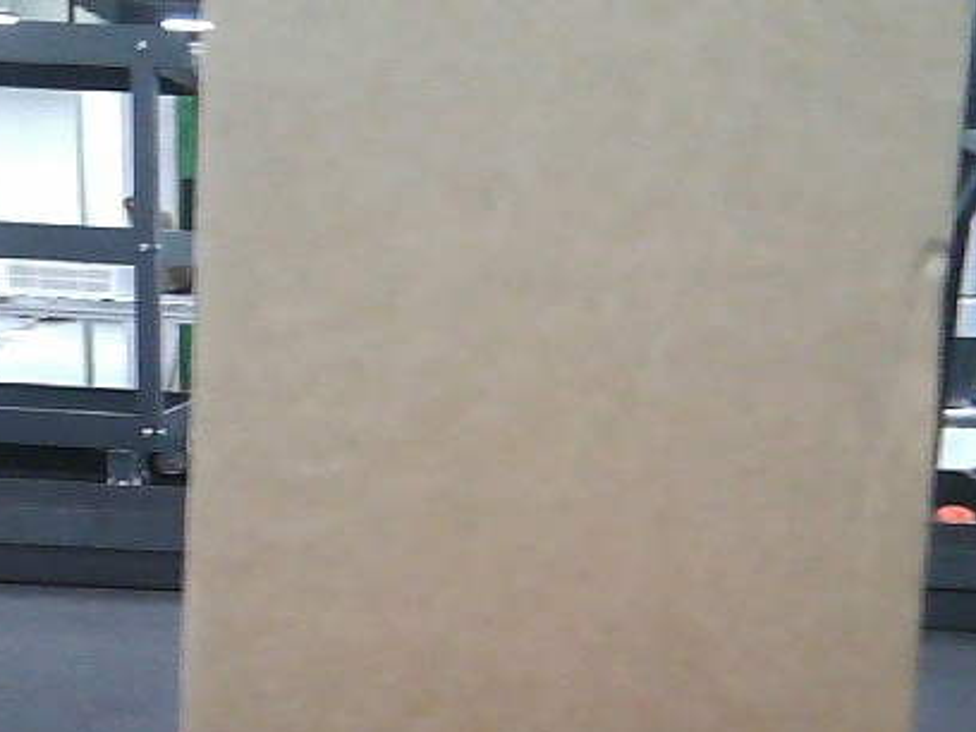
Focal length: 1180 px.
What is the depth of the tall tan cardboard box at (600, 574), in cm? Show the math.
True span ≈ 5.3 cm
Edges: (190, 561), (917, 585)
Apparent span = √((917 - 190)² + (585 - 561)²) = 727 px
Depth = focal length · true span / apparent span = 1180 · 5.3 / 727 = 8.6 cm
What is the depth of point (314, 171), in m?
0.08
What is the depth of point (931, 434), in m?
0.09
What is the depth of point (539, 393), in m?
0.08
